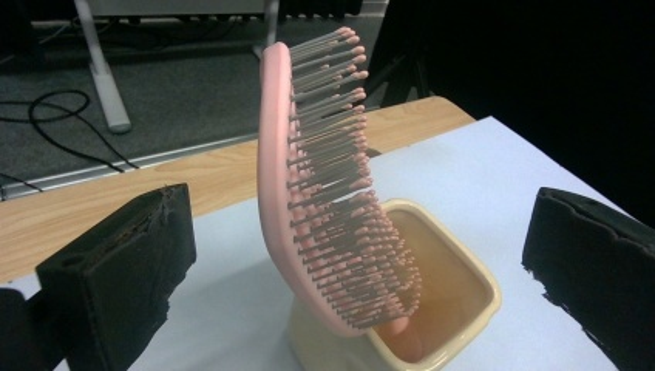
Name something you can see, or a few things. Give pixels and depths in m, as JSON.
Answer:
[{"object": "cup", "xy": [454, 309], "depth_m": 0.194}, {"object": "brush", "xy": [325, 192], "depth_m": 0.086}]

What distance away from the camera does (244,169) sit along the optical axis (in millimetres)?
368

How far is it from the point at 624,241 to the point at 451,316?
14.9 cm

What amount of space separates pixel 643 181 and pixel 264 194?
1123 millimetres

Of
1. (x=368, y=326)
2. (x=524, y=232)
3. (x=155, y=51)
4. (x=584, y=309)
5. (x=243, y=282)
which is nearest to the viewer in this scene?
(x=584, y=309)

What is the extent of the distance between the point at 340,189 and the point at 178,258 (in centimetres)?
4.2

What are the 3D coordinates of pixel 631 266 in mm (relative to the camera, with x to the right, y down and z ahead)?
(55, 15, 60)

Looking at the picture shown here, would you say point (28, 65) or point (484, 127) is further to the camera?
point (28, 65)

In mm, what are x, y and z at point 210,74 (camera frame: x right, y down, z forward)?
(-540, -514, 1548)

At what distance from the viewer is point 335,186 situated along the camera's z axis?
87mm

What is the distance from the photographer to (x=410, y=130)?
49.2cm

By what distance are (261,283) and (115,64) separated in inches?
63.27

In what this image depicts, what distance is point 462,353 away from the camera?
259 millimetres

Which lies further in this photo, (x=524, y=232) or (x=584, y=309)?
(x=524, y=232)

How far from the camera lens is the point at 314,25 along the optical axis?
2.16 metres

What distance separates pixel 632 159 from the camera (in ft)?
2.79

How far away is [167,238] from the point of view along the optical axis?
7.4 centimetres

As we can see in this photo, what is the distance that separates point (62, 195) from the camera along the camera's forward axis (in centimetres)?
30.1
